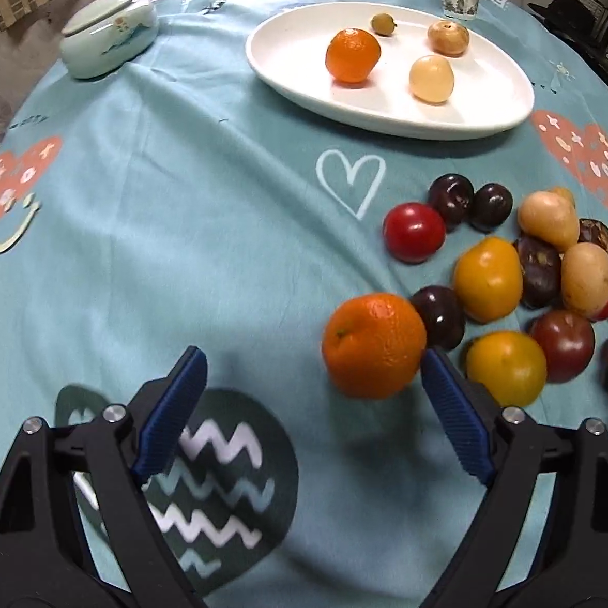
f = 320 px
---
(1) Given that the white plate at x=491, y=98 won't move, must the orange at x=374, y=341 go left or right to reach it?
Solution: right
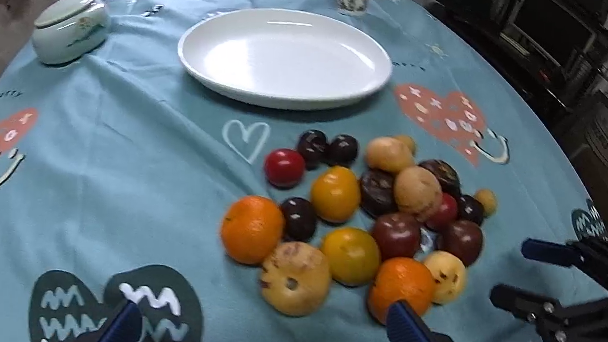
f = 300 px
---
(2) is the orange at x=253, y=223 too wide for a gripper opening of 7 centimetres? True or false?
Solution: false
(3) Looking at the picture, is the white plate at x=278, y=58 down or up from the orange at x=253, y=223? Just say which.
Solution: up
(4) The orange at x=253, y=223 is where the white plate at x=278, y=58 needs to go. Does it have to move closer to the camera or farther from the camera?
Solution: closer
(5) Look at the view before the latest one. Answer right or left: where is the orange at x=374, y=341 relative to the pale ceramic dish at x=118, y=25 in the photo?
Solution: right
